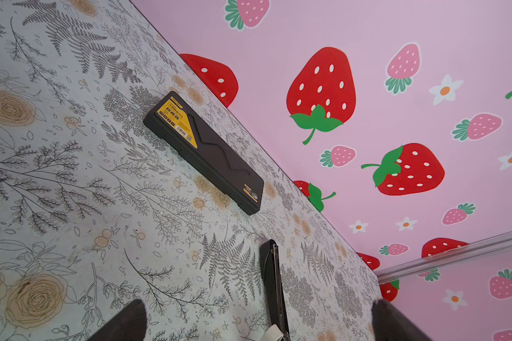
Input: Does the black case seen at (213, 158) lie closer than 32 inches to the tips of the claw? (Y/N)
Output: Y.
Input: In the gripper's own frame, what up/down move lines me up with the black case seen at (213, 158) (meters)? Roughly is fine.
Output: Down by 0.07 meters.
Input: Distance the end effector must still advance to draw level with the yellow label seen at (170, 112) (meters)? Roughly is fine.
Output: 0.33 meters.
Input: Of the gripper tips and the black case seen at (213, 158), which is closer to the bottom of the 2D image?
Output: The gripper tips.
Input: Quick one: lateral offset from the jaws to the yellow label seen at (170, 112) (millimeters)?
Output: Left by 144 millimeters.
